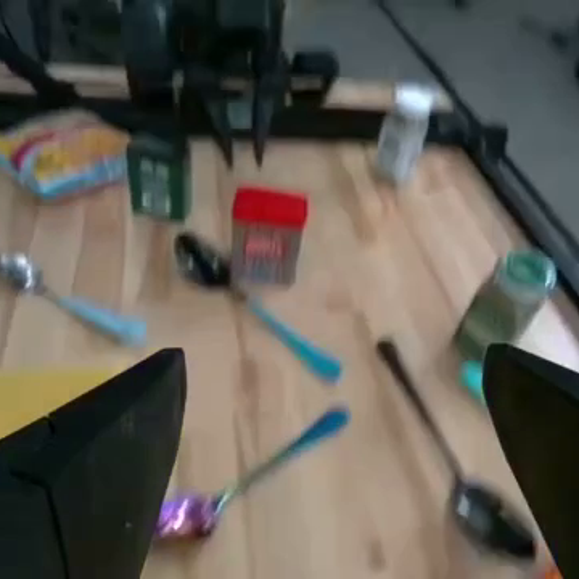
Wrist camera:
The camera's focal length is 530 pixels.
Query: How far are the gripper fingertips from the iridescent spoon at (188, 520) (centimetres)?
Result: 26.6 cm.
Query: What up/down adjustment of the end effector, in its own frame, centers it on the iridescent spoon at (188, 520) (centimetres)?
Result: Down 19.7 cm.
